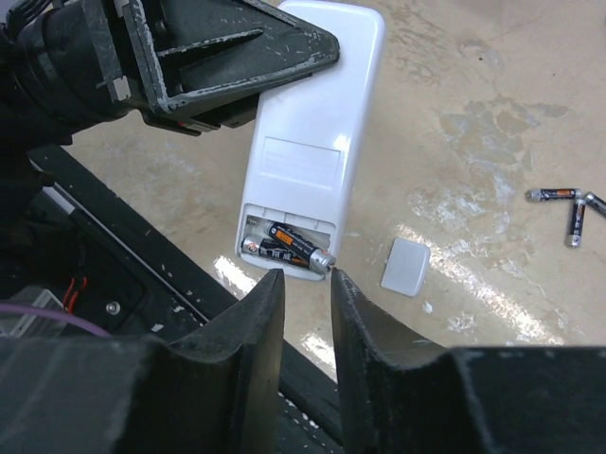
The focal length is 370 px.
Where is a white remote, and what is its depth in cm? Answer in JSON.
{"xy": [308, 132], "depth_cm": 17.5}
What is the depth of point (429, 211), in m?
0.353
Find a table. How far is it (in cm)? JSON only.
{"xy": [473, 95], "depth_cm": 36.1}
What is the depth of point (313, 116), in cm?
17.3
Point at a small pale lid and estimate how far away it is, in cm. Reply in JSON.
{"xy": [405, 267], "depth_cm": 34.7}
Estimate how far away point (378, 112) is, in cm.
37.4
